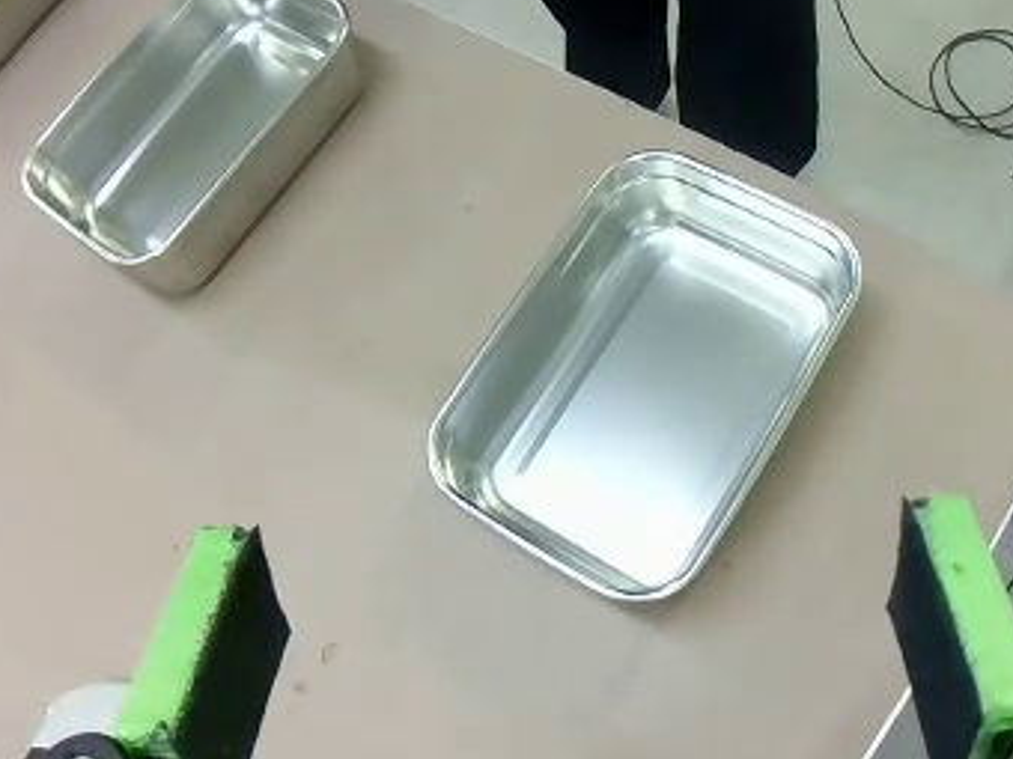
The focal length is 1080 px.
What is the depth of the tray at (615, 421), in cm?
47.7
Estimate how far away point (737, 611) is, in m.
0.45
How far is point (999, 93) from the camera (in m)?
1.56
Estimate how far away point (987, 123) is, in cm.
154.1
